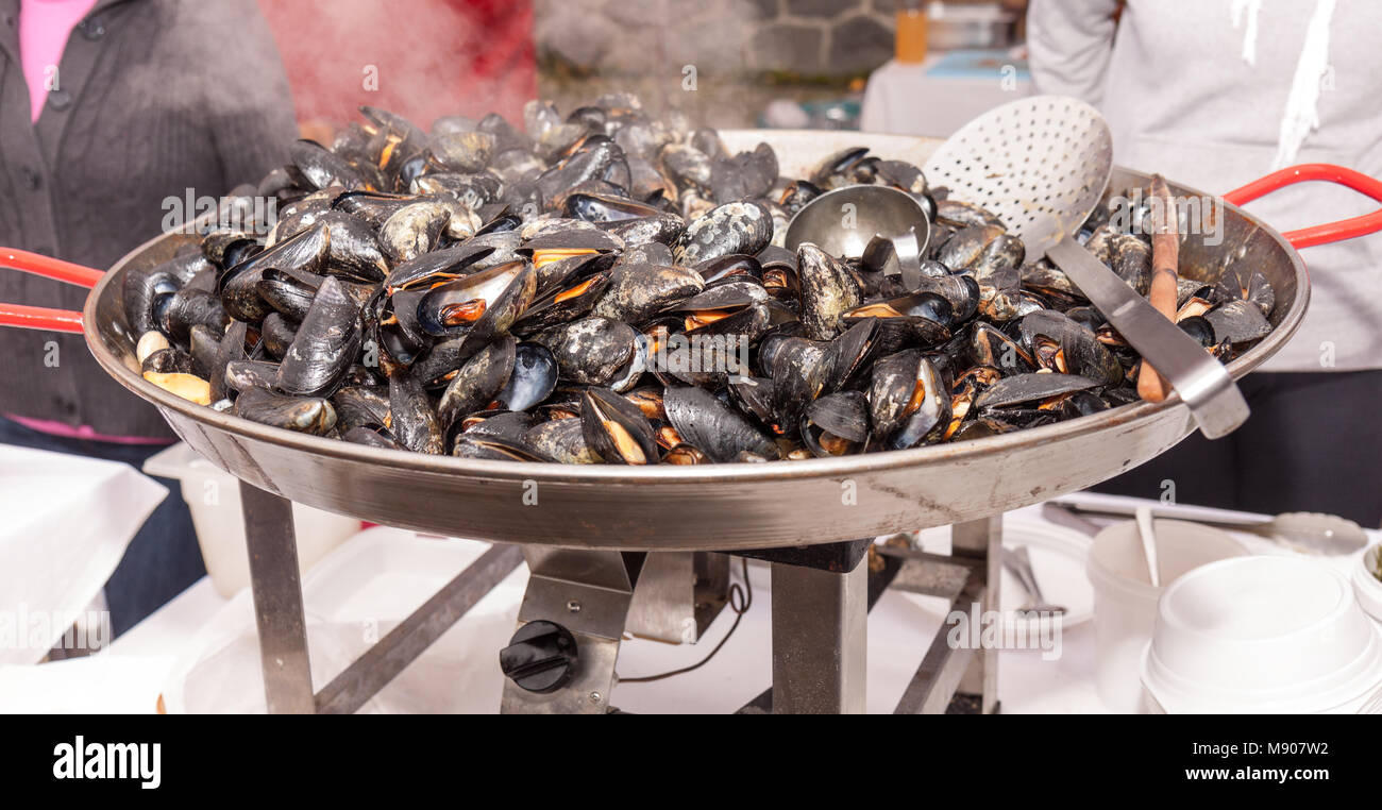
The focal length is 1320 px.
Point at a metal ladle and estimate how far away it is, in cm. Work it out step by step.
Location: (1051, 207)
Opposite edges: (986, 116), (1234, 427)
Span in the image = √((1234 − 986)² + (427 − 116)²) = 398 px
Physical span ≈ 23.4 cm
Depth = focal length × physical span / span in the image = 1320 × 23.4 / 398 = 77.6 cm
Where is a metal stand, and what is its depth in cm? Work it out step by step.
Location: (606, 616)
Opposite edges: (257, 616), (993, 610)
Span in the image = √((993 − 257)² + (616 − 610)²) = 736 px
Physical span ≈ 39.8 cm
Depth = focal length × physical span / span in the image = 1320 × 39.8 / 736 = 71.4 cm
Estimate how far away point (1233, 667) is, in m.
0.672
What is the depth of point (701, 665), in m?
0.875
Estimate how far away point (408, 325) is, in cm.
58.8
